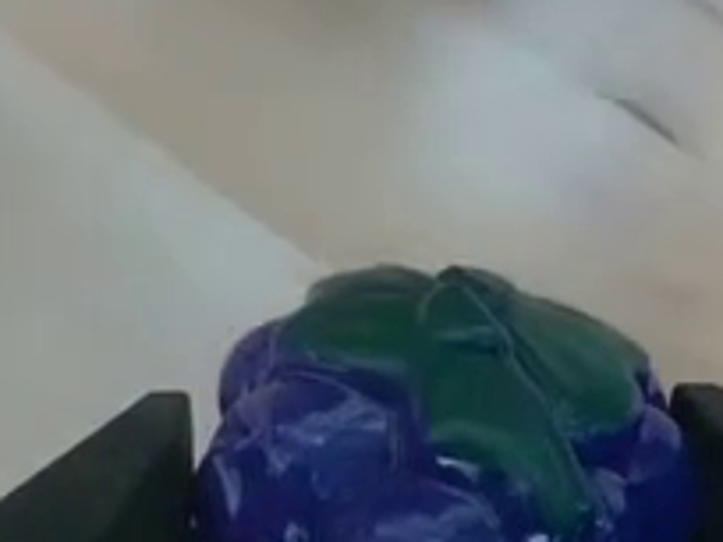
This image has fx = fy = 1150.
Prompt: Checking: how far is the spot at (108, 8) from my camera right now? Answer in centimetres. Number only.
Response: 17.6

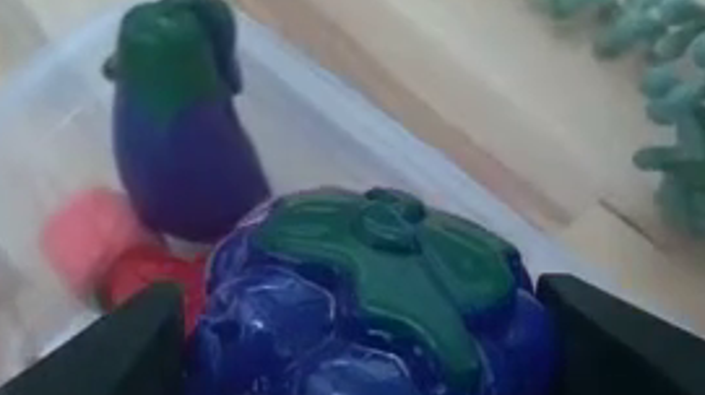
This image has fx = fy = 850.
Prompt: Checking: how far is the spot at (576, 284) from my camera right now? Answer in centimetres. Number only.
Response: 10.6

